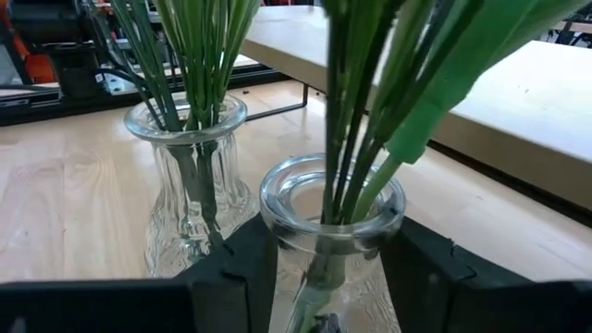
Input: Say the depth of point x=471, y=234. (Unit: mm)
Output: 256 mm
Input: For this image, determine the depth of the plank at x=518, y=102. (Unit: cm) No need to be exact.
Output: 12 cm
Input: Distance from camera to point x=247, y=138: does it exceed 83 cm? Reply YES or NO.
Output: NO
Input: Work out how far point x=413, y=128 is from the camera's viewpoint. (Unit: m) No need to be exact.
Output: 0.07 m
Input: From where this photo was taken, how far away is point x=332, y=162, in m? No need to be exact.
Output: 0.08 m
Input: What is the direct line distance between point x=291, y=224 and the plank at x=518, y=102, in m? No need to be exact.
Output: 0.10 m
